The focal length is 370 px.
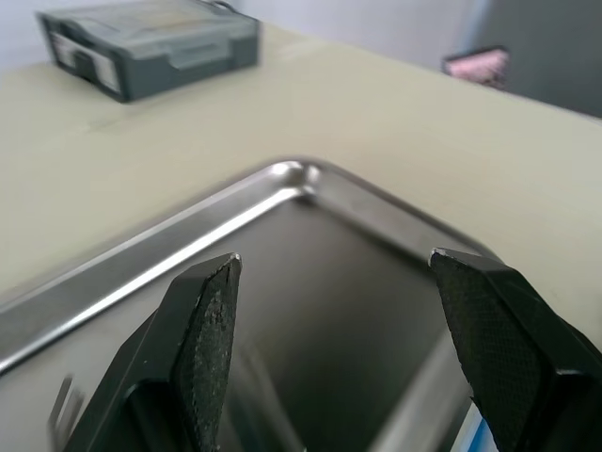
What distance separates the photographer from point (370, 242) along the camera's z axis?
27.8 cm

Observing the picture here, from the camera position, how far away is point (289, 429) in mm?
173

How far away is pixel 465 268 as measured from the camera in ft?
0.271

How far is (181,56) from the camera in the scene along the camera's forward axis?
437 millimetres

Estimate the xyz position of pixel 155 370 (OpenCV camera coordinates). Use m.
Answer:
(-0.022, 0.022, 0.056)

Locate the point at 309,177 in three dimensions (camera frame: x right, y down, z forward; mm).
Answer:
(6, -39, 309)

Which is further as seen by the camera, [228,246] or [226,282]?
[228,246]

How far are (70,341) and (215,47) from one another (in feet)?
1.289

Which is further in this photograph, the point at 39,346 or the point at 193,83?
the point at 193,83

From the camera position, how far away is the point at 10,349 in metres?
0.187

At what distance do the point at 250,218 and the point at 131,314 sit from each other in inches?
4.27

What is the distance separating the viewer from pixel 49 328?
7.83 inches

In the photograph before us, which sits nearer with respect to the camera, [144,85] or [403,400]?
[403,400]

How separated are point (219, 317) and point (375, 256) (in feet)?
0.664

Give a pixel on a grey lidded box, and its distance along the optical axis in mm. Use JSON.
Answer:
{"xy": [150, 47], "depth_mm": 405}

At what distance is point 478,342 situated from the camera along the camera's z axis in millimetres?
76

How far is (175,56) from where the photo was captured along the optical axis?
432mm

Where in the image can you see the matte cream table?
(377,114)
